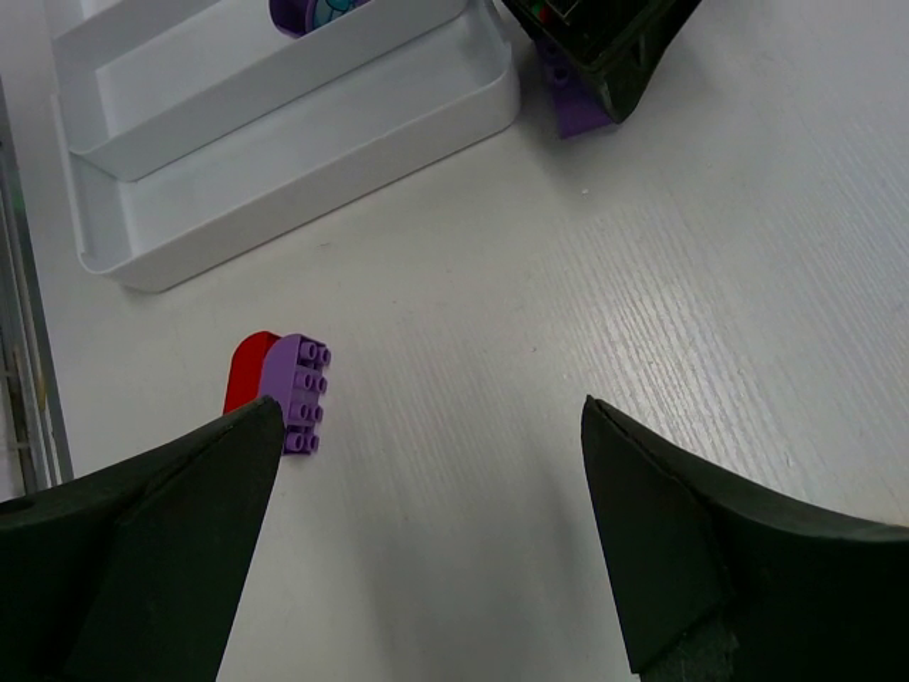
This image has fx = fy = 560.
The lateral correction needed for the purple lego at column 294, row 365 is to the left.
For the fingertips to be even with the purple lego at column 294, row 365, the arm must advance 9.3 cm.
